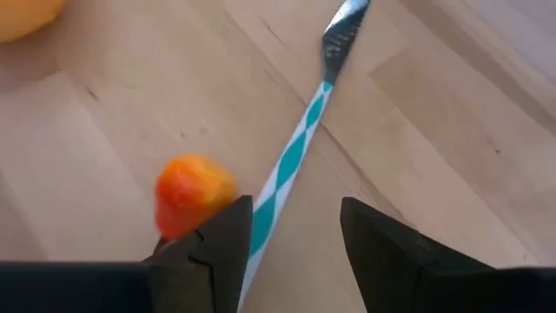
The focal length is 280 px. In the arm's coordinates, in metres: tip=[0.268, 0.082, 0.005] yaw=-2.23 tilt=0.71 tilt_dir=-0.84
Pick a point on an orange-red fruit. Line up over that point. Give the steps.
Orange-red fruit: pixel (188, 196)
Spot straight below the gripper: (291, 215)
Offset right in the picture ≈ -0.044 m
Offset up in the picture ≈ 0.003 m
Picture right, in the arm's axes = (cos(yaw), sin(yaw)) = (cos(-2.23), sin(-2.23)) = (-0.612, -0.790)
Picture up, in the arm's axes = (-sin(yaw), cos(yaw)) = (0.790, -0.612)
Move = offset right · picture right + offset up · picture up = -0.044 · (-0.612, -0.790) + 0.003 · (0.790, -0.612) = (0.029, 0.033) m
New position = tip + move = (0.268, 0.082) + (0.029, 0.033) = (0.297, 0.115) m
Distance to move = √(0.029² + 0.033²) = 0.044 m
Already lined up (within 0.02 m)? 0.044 ≥ 0.02, so no
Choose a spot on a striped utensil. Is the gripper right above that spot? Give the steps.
Striped utensil: pixel (291, 161)
Spot straight below the gripper: (291, 215)
Offset right in the picture ≈ 0.000 m
Offset up in the picture ≈ 0.026 m
Picture right, in the arm's axes = (cos(yaw), sin(yaw)) = (cos(-2.23), sin(-2.23)) = (-0.612, -0.790)
Picture up, in the arm's axes = (-sin(yaw), cos(yaw)) = (0.790, -0.612)
Move = offset right · picture right + offset up · picture up = 0.000 · (-0.612, -0.790) + 0.026 · (0.790, -0.612) = (0.021, -0.016) m
New position = tip + move = (0.268, 0.082) + (0.021, -0.016) = (0.289, 0.066) m
Distance to move = √(0.021² + (-0.016)²) = 0.026 m
Lined up (within 0.02 m)? 0.026 ≥ 0.02, so no
